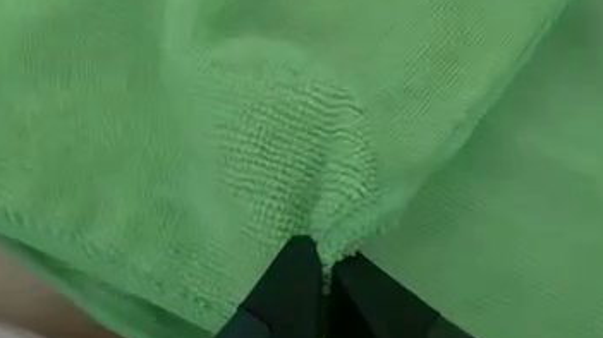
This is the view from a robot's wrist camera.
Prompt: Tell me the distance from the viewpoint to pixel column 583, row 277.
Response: Pixel column 583, row 277 sits 0.185 meters from the camera.

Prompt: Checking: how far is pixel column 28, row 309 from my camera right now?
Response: From the viewpoint of this photo, pixel column 28, row 309 is 0.144 meters away.

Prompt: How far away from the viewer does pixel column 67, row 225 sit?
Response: The distance between the camera and pixel column 67, row 225 comes out to 0.131 meters.

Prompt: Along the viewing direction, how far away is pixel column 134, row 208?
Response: The camera is separated from pixel column 134, row 208 by 0.135 meters.

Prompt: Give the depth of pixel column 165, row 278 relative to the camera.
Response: The range from the camera to pixel column 165, row 278 is 0.134 meters.

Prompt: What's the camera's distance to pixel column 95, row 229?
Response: Pixel column 95, row 229 lies at roughly 0.132 meters from the camera.

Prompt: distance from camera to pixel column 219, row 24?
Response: From the lens, pixel column 219, row 24 is about 0.144 meters away.

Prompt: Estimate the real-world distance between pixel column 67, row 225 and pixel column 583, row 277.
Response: The straight-line distance between pixel column 67, row 225 and pixel column 583, row 277 is 0.158 meters.

